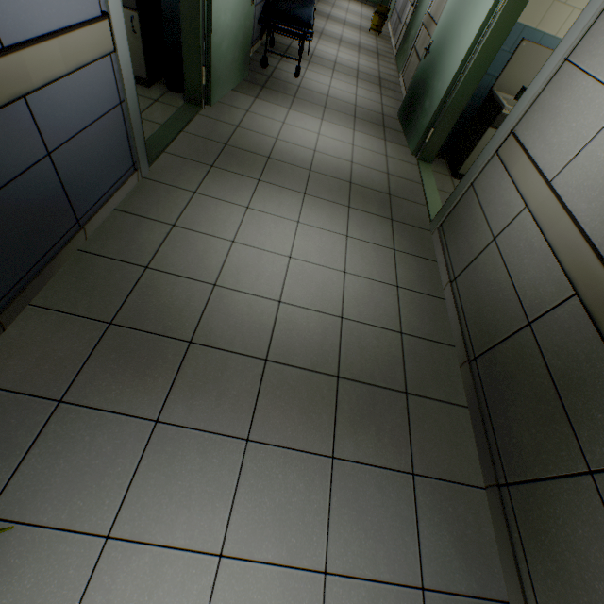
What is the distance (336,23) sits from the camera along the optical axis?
28.5ft

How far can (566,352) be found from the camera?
1587 mm

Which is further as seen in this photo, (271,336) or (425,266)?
(425,266)

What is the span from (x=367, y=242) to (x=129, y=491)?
262 centimetres

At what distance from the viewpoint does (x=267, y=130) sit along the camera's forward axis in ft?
12.7

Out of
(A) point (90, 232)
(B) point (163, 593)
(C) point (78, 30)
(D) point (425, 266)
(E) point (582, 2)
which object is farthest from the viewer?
(E) point (582, 2)

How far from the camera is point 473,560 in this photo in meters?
1.61

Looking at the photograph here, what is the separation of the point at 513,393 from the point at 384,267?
1428 mm

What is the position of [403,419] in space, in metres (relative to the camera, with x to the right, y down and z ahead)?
(0.67, 0.77, 1.98)

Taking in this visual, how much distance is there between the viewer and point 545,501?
1.50 m

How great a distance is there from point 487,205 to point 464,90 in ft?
6.99

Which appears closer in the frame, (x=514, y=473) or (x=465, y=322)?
(x=514, y=473)

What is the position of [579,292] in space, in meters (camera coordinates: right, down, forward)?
(1.43, -0.05, 1.55)

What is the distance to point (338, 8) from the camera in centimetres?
1006

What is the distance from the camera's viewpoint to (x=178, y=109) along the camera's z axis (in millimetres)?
3602

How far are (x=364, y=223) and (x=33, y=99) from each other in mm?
2624

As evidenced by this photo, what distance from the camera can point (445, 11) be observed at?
416 centimetres

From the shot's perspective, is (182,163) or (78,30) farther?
(182,163)

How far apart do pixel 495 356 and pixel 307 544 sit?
1629 millimetres

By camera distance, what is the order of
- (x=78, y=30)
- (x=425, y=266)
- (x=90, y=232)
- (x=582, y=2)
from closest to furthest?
(x=78, y=30), (x=90, y=232), (x=425, y=266), (x=582, y=2)

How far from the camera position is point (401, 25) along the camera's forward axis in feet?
26.3

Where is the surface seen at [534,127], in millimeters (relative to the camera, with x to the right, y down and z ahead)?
(1724, -1291, 2238)

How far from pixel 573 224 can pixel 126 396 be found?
2.66m
